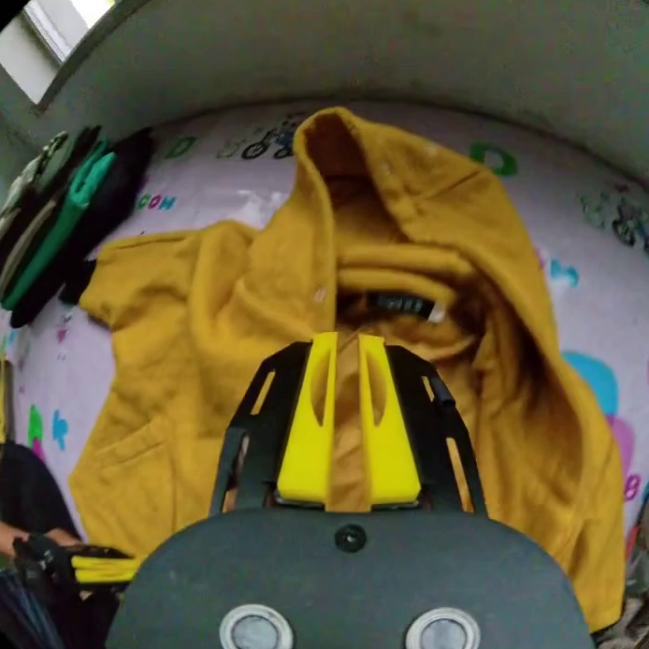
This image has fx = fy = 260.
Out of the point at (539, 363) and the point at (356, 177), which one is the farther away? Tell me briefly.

Probably the point at (356, 177).

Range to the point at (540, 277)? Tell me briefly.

The point at (540, 277) sits about 189 mm away.

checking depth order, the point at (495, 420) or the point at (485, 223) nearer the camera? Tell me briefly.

That's the point at (495, 420).

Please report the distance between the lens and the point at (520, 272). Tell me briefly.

Approximately 195 mm.

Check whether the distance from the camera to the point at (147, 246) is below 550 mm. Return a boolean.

true

